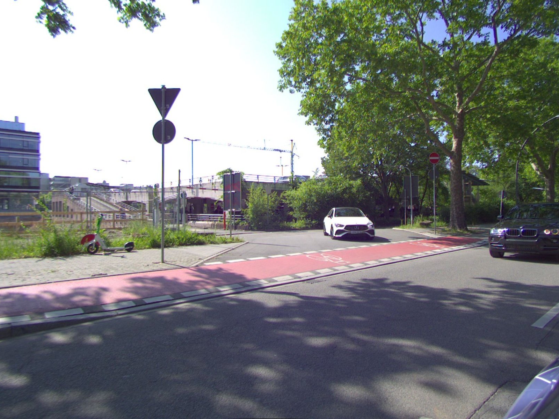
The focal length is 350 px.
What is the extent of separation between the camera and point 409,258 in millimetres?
10924

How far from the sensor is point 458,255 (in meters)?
11.5

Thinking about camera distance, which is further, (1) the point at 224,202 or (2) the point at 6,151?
(2) the point at 6,151

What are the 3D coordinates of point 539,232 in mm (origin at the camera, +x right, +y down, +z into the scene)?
(7325, 616, 10038)

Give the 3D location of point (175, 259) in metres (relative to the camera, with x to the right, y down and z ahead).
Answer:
(-2.68, 1.25, 8.89)

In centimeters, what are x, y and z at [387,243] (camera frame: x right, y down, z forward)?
(418, 128, 1360)

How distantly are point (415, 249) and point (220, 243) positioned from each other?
709cm

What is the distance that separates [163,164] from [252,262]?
10.5 feet

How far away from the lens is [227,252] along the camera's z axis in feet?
34.4

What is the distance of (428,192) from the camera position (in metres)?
44.2

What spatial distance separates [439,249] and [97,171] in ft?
186

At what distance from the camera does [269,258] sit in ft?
31.1

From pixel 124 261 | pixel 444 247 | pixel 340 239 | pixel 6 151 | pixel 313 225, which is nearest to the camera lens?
pixel 124 261

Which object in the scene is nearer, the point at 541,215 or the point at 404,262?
the point at 404,262

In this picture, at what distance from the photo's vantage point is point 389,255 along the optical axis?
11.0 metres

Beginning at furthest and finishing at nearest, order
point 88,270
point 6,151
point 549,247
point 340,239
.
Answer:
point 6,151 > point 340,239 > point 549,247 > point 88,270

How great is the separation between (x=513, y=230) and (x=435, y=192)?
36388 mm

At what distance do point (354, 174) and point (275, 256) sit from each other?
29.2 meters

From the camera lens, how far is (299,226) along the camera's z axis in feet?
82.5

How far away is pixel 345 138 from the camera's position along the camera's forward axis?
79.0ft

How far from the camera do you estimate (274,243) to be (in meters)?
13.2

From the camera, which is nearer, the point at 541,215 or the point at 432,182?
the point at 541,215

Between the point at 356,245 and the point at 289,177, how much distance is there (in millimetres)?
20445
